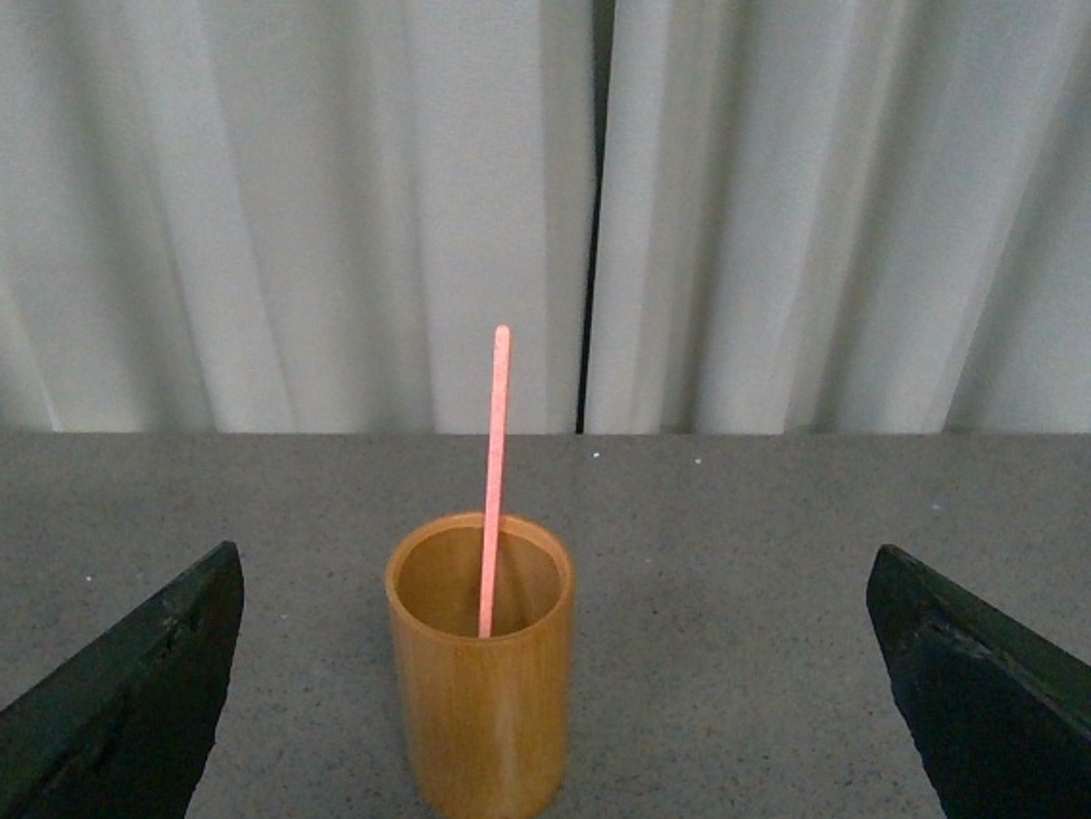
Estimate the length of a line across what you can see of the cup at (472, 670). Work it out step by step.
True size ≈ 7.2 cm
Opposite edges: (398, 670), (569, 670)
Size in the image = 569 − 398 = 171 px
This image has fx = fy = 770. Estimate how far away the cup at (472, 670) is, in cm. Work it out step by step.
Distance from the camera = focal length × true size / size in the image = 770 × 7.2 / 171 = 32.4 cm
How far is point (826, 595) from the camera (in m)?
0.48
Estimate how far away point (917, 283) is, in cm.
59.9
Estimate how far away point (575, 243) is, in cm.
57.8
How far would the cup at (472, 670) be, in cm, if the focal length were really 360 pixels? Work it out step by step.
Distance from the camera = focal length × true size / size in the image = 360 × 7.2 / 171 = 15.2 cm
